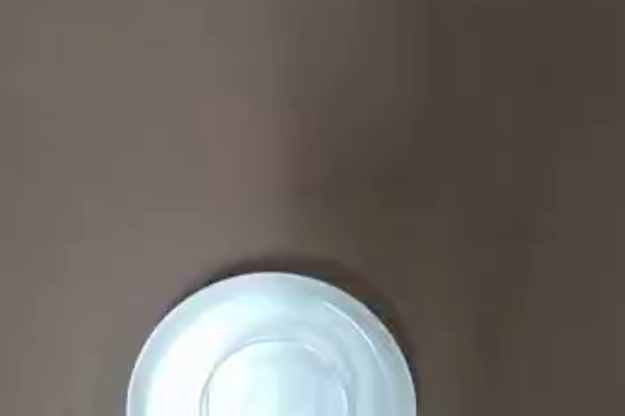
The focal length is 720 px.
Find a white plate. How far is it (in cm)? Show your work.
Position in the image: (272, 403)
Edge pixels: (128, 415), (415, 415)
Span in the image = 415 - 128 = 287 px
Actual span ≈ 18.5 cm
Depth = focal length * actual span / span in the image = 720 * 18.5 / 287 = 46.4 cm
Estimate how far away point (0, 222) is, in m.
0.471
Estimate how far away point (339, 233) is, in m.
0.471
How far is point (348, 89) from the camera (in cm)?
46.4
